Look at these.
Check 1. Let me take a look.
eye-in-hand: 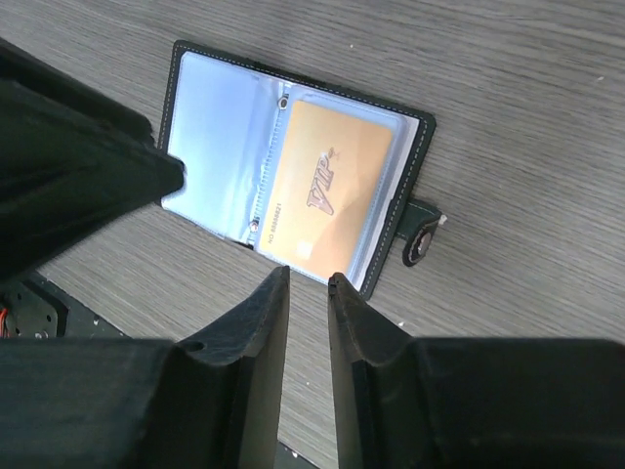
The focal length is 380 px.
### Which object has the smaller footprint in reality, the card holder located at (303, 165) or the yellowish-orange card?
the yellowish-orange card

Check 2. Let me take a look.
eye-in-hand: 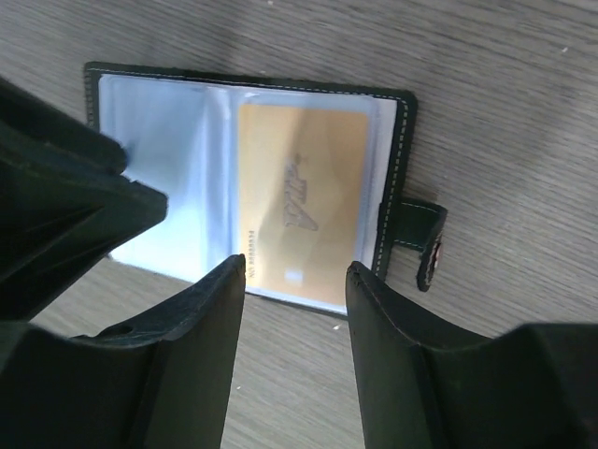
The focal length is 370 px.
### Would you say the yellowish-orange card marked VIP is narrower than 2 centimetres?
no

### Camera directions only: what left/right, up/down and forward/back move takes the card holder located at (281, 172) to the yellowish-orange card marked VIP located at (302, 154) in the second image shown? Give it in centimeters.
right 0.9 centimetres, up 0.7 centimetres and back 0.5 centimetres

